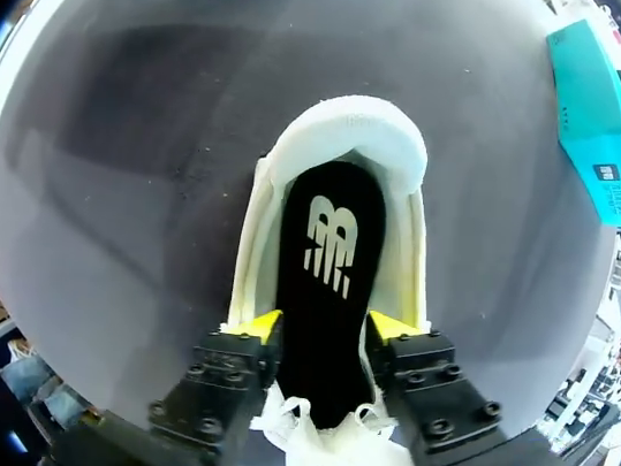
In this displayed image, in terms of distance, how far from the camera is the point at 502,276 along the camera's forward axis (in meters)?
0.210

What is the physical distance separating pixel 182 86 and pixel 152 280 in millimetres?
165

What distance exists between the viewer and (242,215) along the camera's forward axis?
0.175 meters

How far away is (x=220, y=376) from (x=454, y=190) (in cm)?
22.0

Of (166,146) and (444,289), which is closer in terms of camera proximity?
(166,146)

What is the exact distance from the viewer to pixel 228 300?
18.2cm

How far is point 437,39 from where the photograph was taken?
0.555ft

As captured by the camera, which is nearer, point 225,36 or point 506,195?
point 225,36

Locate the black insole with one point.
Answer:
(331, 241)

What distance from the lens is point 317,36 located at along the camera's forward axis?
0.528ft

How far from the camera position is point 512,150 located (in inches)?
7.58

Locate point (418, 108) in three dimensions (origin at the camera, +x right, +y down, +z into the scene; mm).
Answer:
(94, -109, 177)

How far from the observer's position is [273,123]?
0.553ft

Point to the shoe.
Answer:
(343, 127)

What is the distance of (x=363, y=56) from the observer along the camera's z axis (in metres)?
0.167

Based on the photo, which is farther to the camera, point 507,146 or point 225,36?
point 507,146

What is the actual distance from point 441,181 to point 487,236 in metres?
0.084

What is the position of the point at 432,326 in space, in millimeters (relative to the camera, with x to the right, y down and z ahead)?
(119, 94, 205)

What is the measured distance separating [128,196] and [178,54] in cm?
13.4
